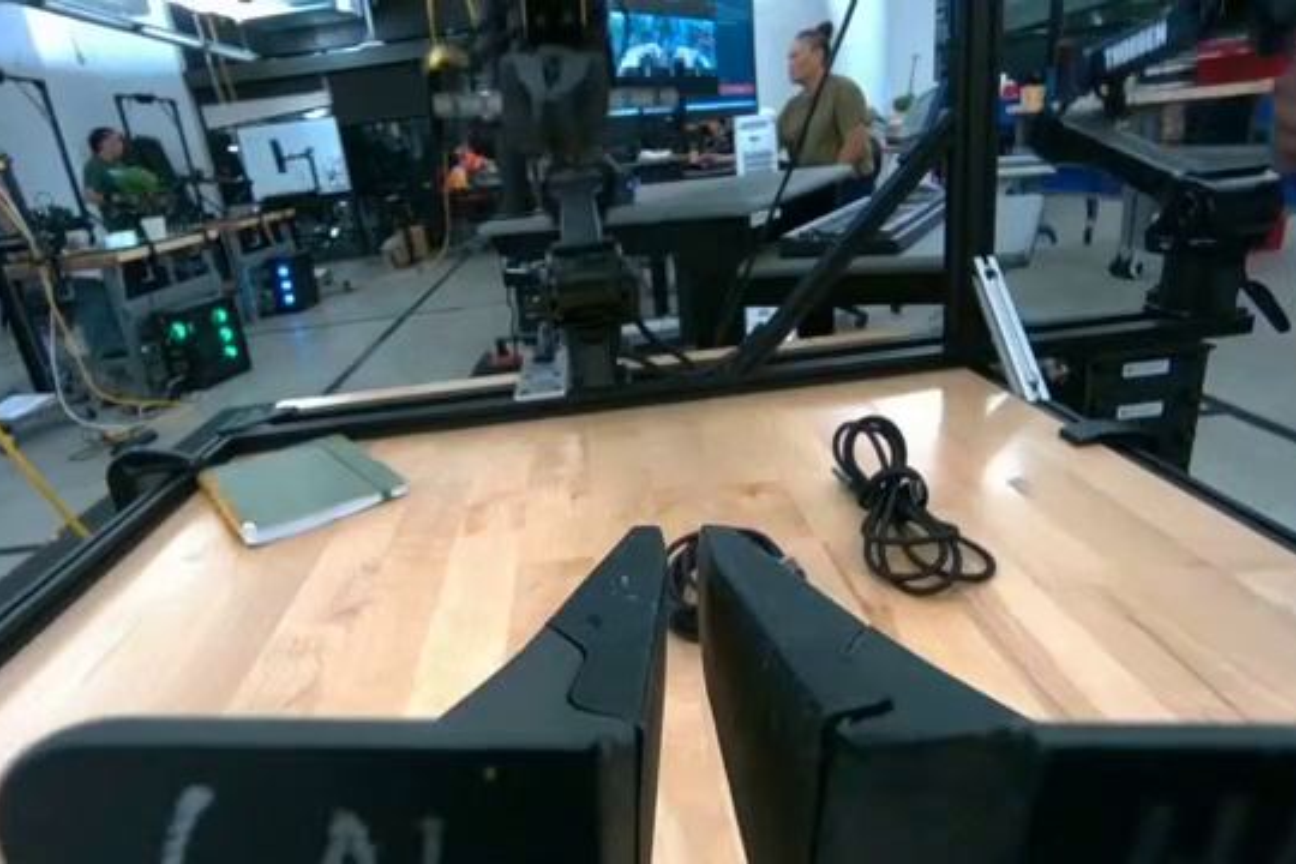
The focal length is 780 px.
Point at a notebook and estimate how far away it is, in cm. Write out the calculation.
Location: (284, 490)
Edges: (220, 512), (375, 460)
Size in pixels = √((375 − 220)² + (512 − 460)²) = 163 px
True size ≈ 12.8 cm
Depth = focal length × true size / size in pixels = 780 × 12.8 / 163 = 61.3 cm
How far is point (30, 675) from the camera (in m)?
0.440
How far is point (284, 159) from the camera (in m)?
5.391
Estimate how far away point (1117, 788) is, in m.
0.035
